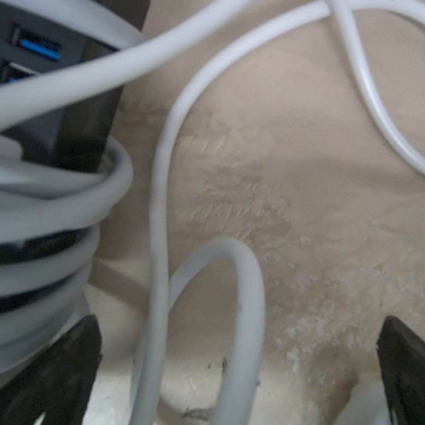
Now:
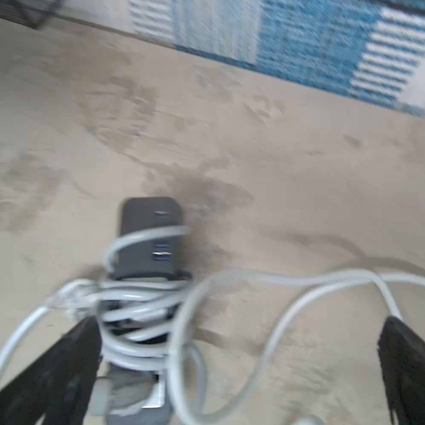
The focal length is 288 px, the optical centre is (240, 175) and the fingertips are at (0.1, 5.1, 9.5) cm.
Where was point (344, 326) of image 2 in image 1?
[288, 101]
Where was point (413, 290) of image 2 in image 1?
[391, 26]
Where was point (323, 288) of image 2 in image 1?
[246, 40]
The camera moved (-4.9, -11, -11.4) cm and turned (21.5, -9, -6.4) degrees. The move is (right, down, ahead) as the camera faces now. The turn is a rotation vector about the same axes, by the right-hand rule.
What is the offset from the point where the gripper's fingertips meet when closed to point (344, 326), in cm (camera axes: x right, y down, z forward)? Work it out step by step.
In image 1: (288, 101)
Lens distortion: small, but non-square pixels can throw off triangulation
Estimated depth ≈ 26.9 cm
Right of the camera ≈ 9.7 cm
Down from the camera ≈ 13.1 cm
Offset = (right, down, depth) - fingertips = (9.7, 13.1, 26.9) - (0.1, 5.1, 9.5) = (9.6, 8.0, 17.4) cm
Between the fingers? no
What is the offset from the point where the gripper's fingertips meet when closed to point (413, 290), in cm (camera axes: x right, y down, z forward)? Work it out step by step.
In image 1: (391, 26)
Lens distortion: small, but non-square pixels can throw off triangulation
Estimated depth ≈ 28.7 cm
Right of the camera ≈ 17.2 cm
Down from the camera ≈ 10.7 cm
Offset = (right, down, depth) - fingertips = (17.2, 10.7, 28.7) - (0.1, 5.1, 9.5) = (17.1, 5.6, 19.2) cm
Between the fingers? no
